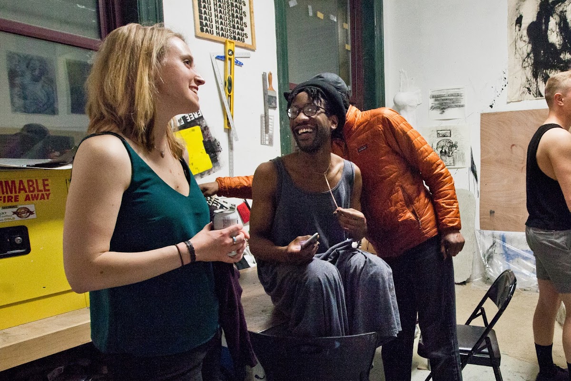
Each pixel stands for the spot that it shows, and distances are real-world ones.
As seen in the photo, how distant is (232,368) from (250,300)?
1.01ft

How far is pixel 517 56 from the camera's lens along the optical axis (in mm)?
3492

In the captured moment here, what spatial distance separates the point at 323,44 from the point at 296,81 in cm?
59

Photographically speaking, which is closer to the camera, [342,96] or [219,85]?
[342,96]

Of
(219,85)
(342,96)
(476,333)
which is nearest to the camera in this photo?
(342,96)

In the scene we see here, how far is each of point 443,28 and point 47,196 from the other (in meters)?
3.72

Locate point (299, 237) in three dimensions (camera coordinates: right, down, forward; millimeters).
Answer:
(45, 155, 1308)

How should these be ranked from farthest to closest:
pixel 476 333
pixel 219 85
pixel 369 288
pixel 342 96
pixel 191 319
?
pixel 219 85 → pixel 476 333 → pixel 342 96 → pixel 369 288 → pixel 191 319

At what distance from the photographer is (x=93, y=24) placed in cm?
194

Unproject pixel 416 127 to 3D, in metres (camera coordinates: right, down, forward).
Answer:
(1.33, -0.64, 4.00)

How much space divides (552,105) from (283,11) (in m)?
1.77

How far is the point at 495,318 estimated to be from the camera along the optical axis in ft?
5.29

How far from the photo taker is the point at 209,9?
2.27m

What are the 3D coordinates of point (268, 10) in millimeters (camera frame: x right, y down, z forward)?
(-117, -1211, 2656)

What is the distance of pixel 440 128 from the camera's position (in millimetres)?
3887

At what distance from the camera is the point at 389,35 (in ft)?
13.4

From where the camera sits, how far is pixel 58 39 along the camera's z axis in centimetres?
178

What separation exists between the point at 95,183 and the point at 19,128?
1151mm

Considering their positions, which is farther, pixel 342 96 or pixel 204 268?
pixel 342 96

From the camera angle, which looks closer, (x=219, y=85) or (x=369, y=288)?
(x=369, y=288)

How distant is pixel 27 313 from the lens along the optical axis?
1.37 m

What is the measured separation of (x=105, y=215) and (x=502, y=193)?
12.1 feet

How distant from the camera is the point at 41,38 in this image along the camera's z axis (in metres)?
1.73
